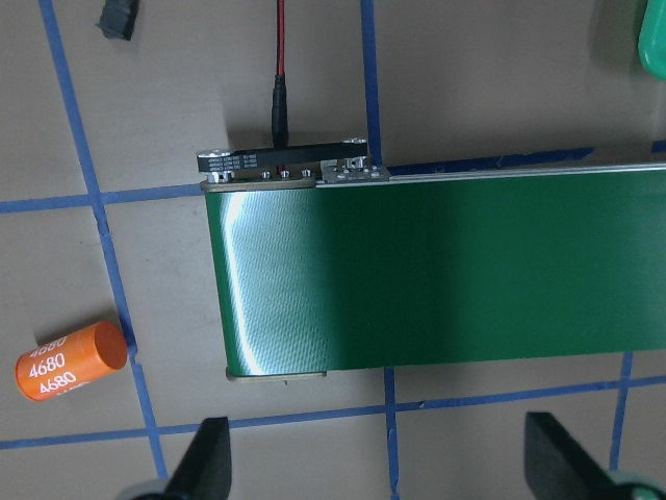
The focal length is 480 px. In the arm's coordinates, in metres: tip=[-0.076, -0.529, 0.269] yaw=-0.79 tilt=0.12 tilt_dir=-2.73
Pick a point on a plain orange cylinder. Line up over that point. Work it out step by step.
Plain orange cylinder: at (91, 353)
Going straight down, the gripper lands at: (365, 269)
Error right in the picture: about -0.235 m
Error up in the picture: about -0.078 m
Picture right, in the arm's axes = (cos(yaw), sin(yaw)) = (cos(-0.79), sin(-0.79)) = (0.704, -0.710)
Picture up, in the arm's axes = (-sin(yaw), cos(yaw)) = (0.710, 0.704)
Move = error right * picture right + error up * picture up = -0.235 * (0.704, -0.710) + (-0.078) * (0.710, 0.704) = (-0.221, 0.112) m
Goal = tip + move = (-0.076, -0.529) + (-0.221, 0.112) = (-0.297, -0.417) m
Length of the move = sqrt((-0.221)^2 + 0.112^2) = 0.248 m
Lined up before moving (within 0.02 m)? 0.248 >= 0.02, so no
